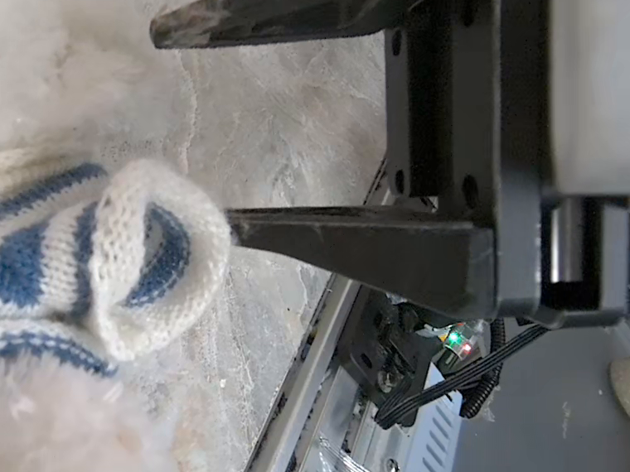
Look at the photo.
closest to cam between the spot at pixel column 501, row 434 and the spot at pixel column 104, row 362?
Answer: The spot at pixel column 104, row 362
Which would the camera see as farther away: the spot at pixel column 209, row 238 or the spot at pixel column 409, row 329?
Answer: The spot at pixel column 409, row 329
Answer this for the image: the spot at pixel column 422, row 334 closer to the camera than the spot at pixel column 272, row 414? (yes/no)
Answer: No
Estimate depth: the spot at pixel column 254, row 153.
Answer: Around 15.9 inches
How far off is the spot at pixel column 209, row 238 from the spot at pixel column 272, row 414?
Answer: Around 9.5 inches
